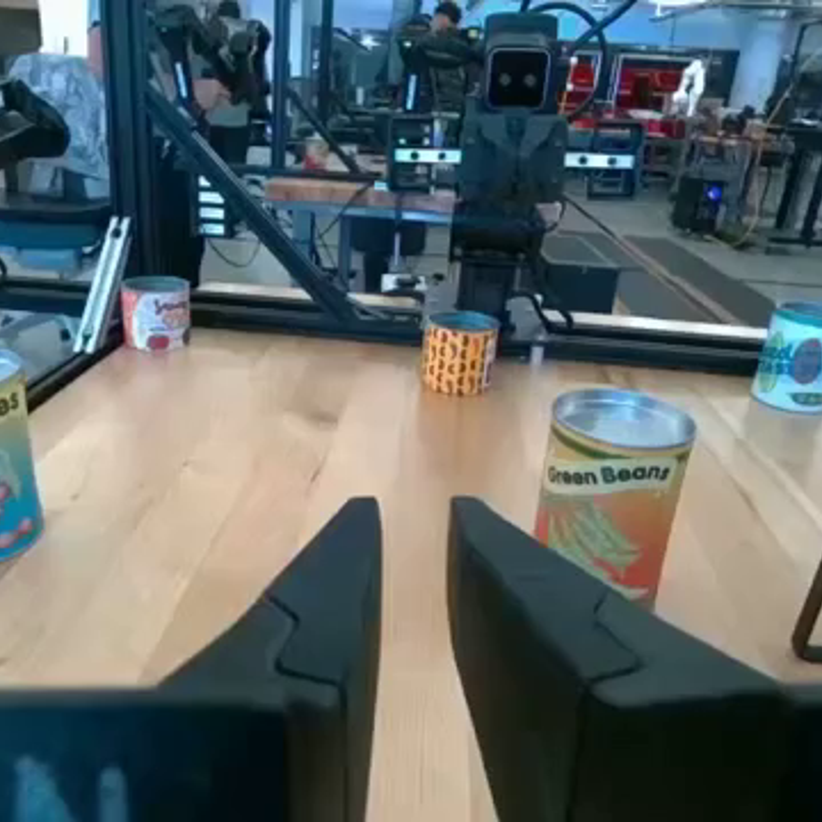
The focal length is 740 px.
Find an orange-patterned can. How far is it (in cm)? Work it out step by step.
Location: (460, 339)
Edges: (423, 349), (493, 356)
Span in pixels = √((493 − 423)² + (356 − 349)²) = 70 px
Physical span ≈ 6.1 cm
Depth = focal length × physical span ÷ span in pixels = 740 × 6.1 ÷ 70 = 64.5 cm
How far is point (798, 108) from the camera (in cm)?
372.8
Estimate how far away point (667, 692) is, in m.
0.06
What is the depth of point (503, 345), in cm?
73.7
